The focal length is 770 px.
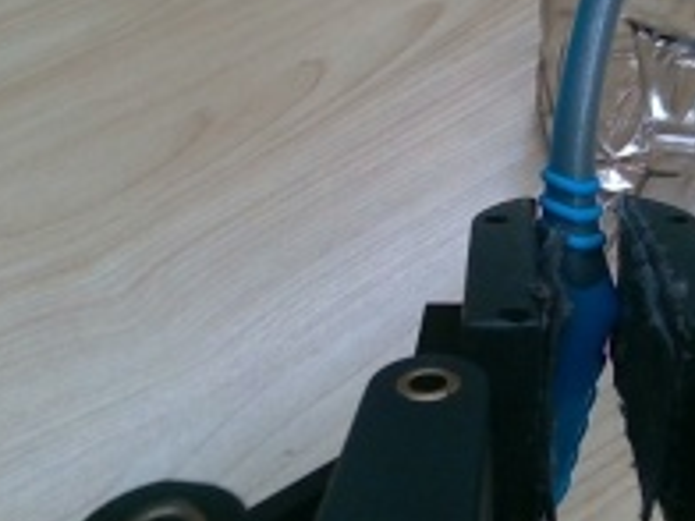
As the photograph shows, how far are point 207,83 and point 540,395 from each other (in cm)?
22.0

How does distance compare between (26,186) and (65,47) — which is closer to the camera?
(26,186)

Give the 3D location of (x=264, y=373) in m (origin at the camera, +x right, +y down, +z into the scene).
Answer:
(-0.022, 0.032, 0.227)

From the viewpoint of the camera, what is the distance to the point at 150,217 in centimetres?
25.3

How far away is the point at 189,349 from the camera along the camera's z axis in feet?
0.764

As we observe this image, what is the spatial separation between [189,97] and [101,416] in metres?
0.107

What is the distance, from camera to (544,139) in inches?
9.37

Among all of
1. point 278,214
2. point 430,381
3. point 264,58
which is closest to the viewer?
point 430,381

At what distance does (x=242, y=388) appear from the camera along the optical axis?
0.741ft

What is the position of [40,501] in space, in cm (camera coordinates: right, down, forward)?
(-7.7, 6.2, 22.1)

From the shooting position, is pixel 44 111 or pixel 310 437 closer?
pixel 310 437

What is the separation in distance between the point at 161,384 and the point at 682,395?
0.589 ft

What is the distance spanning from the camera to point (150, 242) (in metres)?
0.249

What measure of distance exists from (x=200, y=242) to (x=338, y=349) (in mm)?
56

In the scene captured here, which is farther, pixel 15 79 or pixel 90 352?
pixel 15 79

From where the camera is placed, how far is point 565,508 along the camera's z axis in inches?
7.84

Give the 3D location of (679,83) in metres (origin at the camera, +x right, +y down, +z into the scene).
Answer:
(0.070, -0.038, 0.152)

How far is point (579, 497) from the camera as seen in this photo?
20.0 cm

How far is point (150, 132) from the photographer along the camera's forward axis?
266 mm

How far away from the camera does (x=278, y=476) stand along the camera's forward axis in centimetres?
21.4

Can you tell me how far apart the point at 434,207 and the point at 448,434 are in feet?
0.594

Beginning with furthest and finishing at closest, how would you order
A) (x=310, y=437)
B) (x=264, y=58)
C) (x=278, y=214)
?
(x=264, y=58), (x=278, y=214), (x=310, y=437)

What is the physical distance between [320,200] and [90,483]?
0.100 metres
